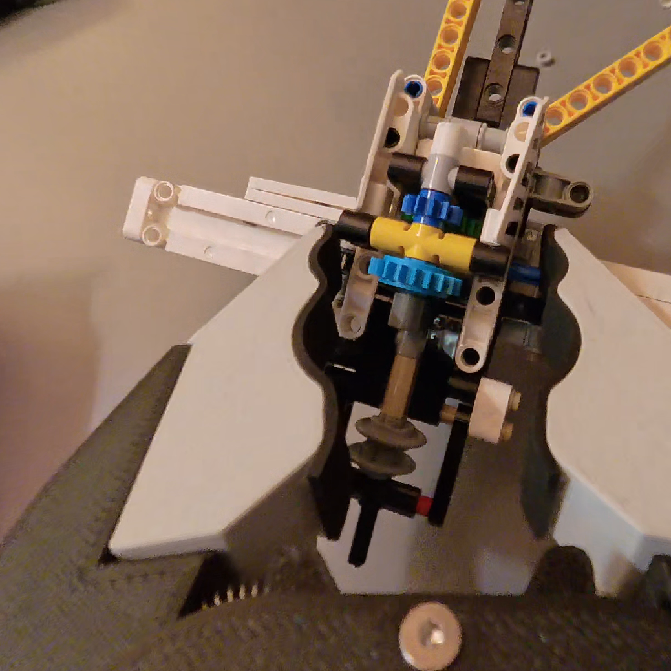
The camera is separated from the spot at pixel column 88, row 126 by 12 in.
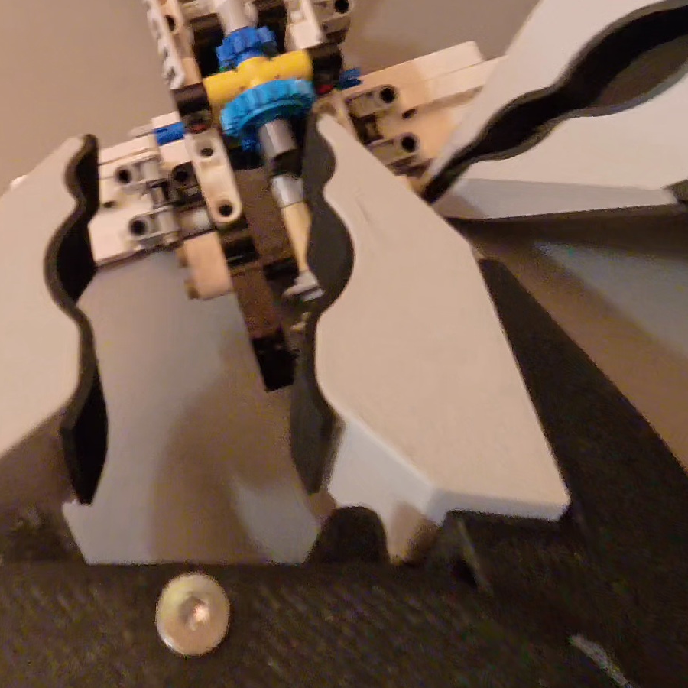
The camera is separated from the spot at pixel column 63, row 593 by 2 in.
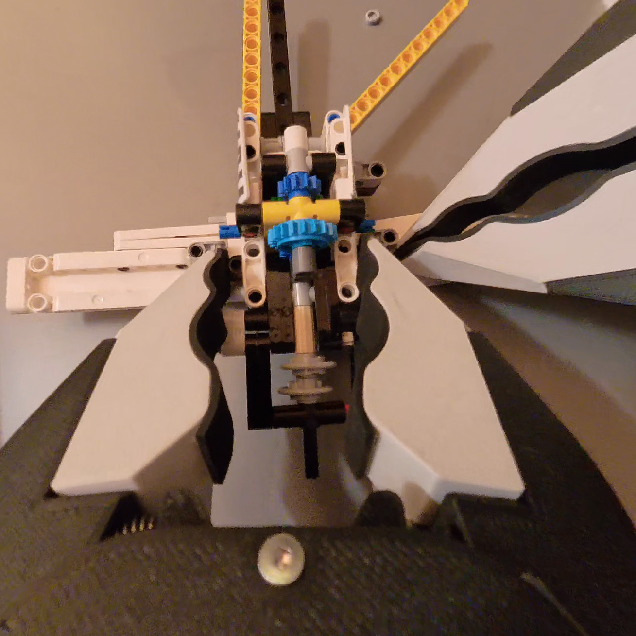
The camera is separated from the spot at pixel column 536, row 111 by 5 in.
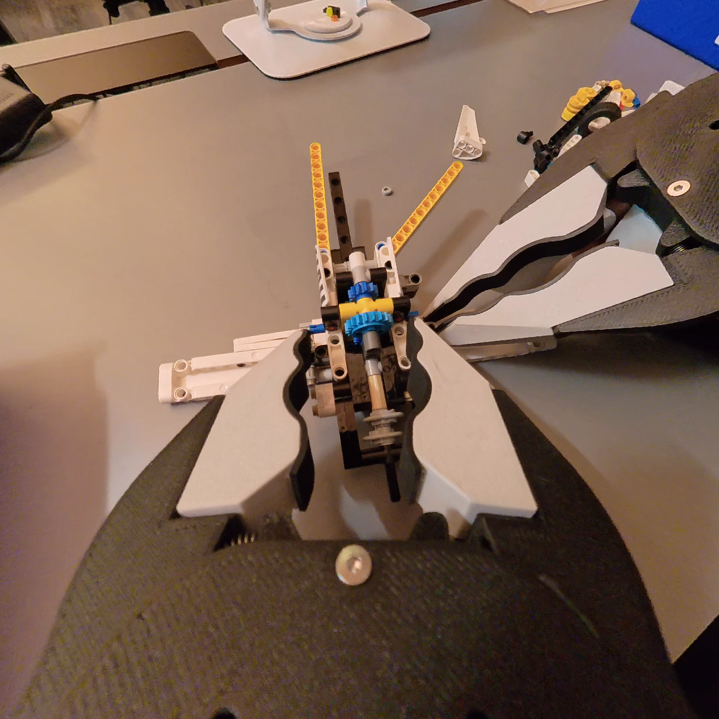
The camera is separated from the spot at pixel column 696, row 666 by 5 in.
